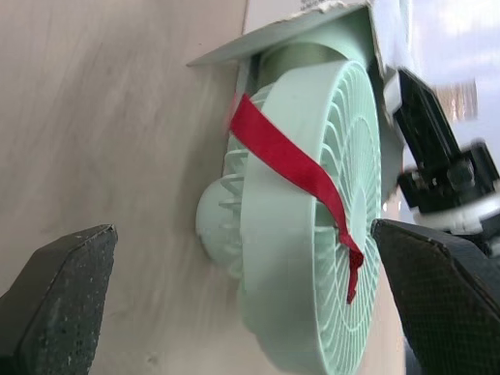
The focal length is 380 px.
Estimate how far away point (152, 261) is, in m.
0.159
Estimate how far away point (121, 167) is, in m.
0.145
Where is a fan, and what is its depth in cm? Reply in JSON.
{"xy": [268, 231], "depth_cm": 11.8}
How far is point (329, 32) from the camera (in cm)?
20.3
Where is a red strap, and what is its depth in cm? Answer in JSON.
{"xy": [250, 126], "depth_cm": 11.0}
